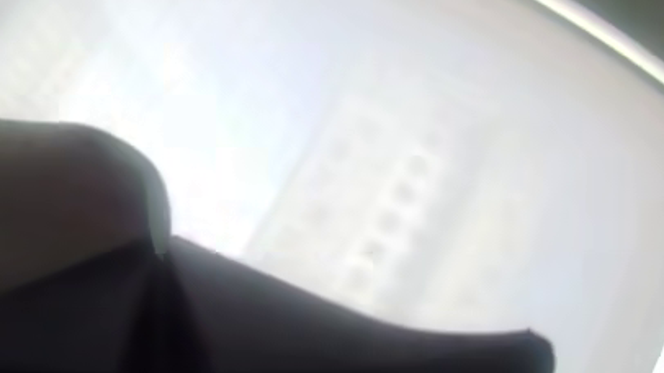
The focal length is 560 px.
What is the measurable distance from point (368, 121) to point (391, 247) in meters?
0.172

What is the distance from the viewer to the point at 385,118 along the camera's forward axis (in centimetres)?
77.1

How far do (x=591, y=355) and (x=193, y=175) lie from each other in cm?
63.4

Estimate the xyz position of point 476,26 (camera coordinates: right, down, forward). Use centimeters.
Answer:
(22.9, -22.9, 81.6)

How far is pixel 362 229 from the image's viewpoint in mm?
737

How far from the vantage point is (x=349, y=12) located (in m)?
0.798

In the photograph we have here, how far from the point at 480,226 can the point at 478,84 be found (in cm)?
20.2

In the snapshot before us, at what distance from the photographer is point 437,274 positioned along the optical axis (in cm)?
73.8

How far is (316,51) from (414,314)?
15.12 inches

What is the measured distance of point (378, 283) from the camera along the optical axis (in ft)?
2.383

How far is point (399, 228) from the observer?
0.743m

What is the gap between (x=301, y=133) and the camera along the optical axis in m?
0.754

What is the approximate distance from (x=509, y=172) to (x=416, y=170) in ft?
0.463

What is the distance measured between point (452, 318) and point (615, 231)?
29.2cm

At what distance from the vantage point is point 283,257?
0.719 meters

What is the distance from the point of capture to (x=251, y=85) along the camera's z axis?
760 millimetres

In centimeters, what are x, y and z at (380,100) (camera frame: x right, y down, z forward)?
(6.9, -11.6, 77.5)

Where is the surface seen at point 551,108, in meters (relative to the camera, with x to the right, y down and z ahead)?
(0.339, -0.102, 0.803)
